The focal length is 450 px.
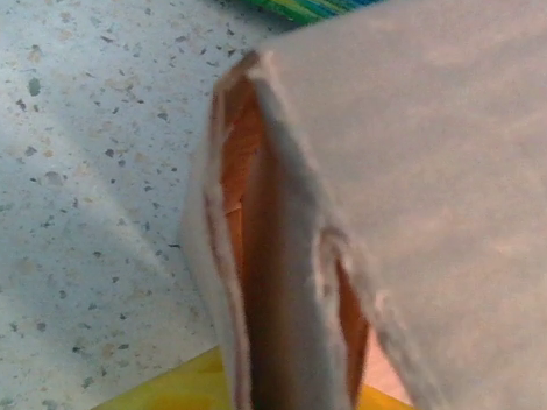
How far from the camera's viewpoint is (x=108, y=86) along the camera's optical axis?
0.14 meters

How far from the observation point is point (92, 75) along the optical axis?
0.444 feet

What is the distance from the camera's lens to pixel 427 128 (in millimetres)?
63

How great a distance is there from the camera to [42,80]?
0.13 metres

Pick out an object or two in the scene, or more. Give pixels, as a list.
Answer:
- paper box (284, 277)

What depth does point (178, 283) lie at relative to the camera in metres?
0.13

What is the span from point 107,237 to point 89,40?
0.205 feet

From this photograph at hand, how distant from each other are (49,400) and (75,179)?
59 mm

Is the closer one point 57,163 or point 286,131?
point 286,131

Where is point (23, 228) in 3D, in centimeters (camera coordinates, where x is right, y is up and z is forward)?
(-6.8, -0.7, 12.0)

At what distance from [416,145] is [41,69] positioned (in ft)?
0.38

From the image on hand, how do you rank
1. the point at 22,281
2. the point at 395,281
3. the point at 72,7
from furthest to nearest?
the point at 72,7 > the point at 22,281 > the point at 395,281

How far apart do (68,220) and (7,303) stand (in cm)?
2.6

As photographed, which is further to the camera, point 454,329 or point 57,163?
point 57,163

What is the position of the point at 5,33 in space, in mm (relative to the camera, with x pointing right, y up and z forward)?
(-81, 52, 131)

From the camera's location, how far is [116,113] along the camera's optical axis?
0.14 metres

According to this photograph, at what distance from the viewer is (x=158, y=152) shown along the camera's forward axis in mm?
135

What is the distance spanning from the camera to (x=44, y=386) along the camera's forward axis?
113mm
